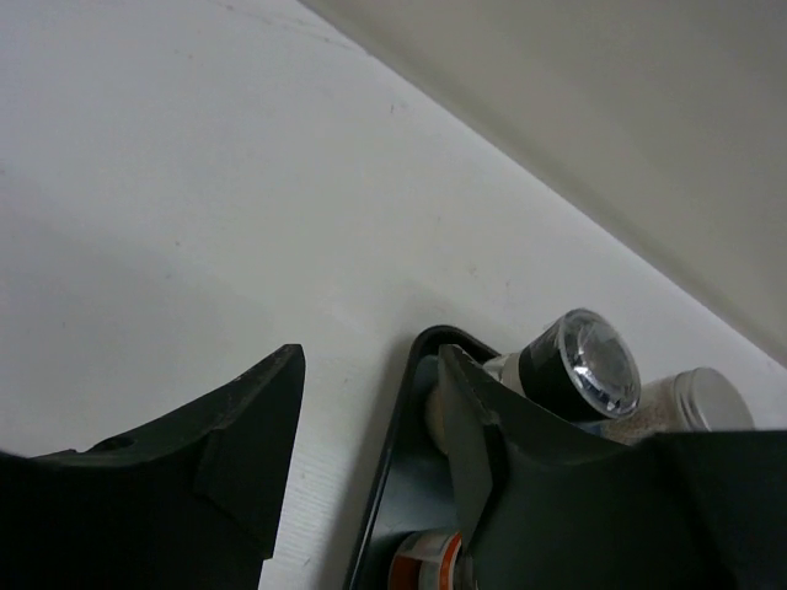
Operator: left or right of the jaws: the black-capped jar at pixel (578, 364)
Robot: right
Operator: To grab the silver-capped jar at pixel (701, 400), do I steer left or right?
Robot: right
Operator: Robot self-check: advance 8 cm in gripper direction; still short of the silver-capped jar at pixel (701, 400)?
Robot: no
